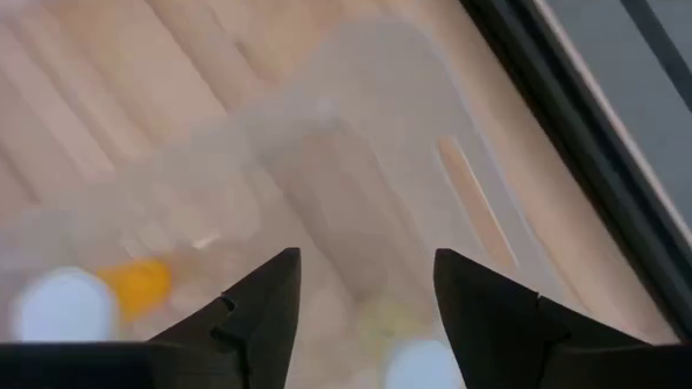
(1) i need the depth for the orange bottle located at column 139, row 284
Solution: The orange bottle located at column 139, row 284 sits about 15.5 cm away.
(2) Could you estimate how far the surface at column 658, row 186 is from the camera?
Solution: 20.4 cm from the camera.
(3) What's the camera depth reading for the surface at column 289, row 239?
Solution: The depth is 18.3 cm.
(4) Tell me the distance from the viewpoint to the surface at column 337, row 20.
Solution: About 18.9 cm.
